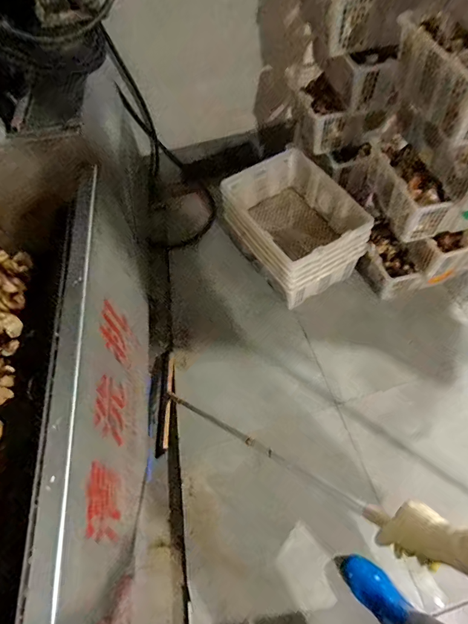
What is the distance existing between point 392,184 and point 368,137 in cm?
36.8

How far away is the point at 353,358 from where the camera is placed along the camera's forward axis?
52.18 inches

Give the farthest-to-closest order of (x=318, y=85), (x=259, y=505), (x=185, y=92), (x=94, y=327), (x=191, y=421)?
1. (x=185, y=92)
2. (x=318, y=85)
3. (x=191, y=421)
4. (x=259, y=505)
5. (x=94, y=327)

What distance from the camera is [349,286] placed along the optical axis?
4.871 feet

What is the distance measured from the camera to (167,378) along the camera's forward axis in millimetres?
1334

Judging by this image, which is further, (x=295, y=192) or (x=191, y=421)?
(x=295, y=192)

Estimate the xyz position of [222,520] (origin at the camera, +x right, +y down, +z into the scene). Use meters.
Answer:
(-0.035, 0.613, 1.091)

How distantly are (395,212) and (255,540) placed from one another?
3.568 ft

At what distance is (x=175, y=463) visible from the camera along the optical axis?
1.195m

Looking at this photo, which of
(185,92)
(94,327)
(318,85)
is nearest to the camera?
(94,327)

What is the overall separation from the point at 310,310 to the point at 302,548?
0.811 m

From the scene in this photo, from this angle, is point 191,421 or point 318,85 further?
point 318,85

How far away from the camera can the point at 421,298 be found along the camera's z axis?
1427mm

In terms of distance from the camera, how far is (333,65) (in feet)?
4.103

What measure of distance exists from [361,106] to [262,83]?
66.5 centimetres

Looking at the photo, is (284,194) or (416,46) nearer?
(416,46)

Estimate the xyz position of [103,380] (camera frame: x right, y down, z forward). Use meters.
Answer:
(-0.281, 0.148, 0.815)

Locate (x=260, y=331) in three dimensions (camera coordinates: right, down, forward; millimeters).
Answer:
(101, 76, 1411)

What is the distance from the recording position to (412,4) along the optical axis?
1.046m

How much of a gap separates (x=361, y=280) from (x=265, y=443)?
2.455ft

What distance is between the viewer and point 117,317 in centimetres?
97.3

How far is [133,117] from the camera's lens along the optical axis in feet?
5.382

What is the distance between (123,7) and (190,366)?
1.601 m
